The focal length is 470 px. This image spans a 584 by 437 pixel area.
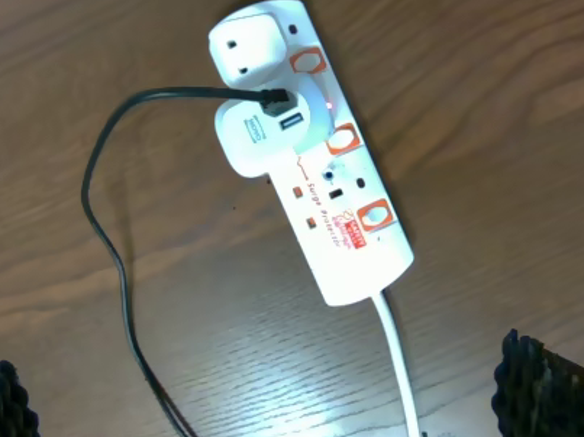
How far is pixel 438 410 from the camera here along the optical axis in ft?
1.123

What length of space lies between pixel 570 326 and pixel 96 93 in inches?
14.82

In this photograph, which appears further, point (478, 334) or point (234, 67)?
point (478, 334)

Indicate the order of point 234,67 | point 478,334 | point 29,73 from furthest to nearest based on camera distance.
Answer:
point 29,73 > point 478,334 > point 234,67

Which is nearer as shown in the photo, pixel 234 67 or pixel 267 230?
pixel 234 67

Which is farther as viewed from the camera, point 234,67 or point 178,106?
point 178,106

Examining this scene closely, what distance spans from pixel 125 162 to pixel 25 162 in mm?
88

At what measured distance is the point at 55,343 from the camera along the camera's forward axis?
1.224ft

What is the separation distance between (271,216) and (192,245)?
65 mm

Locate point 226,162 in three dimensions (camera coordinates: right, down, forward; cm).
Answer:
(-4.9, -4.1, 34.5)

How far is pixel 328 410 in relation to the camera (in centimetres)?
35.1

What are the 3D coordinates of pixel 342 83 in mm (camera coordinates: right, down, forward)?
(34, -94, 332)

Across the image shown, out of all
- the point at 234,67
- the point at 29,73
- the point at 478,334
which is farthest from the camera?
the point at 29,73

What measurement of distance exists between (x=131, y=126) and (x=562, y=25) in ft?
0.985

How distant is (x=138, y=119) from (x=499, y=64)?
0.833 feet

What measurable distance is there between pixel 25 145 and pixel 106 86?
0.085 meters

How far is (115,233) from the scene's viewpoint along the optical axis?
35.9cm

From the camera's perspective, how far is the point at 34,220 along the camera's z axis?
1.202 feet

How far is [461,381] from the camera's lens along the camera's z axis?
33.9cm

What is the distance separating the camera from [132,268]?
360 millimetres

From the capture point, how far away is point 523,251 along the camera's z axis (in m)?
0.328

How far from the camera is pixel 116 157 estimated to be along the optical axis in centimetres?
35.4

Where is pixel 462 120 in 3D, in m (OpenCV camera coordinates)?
(0.113, -0.065, 0.325)
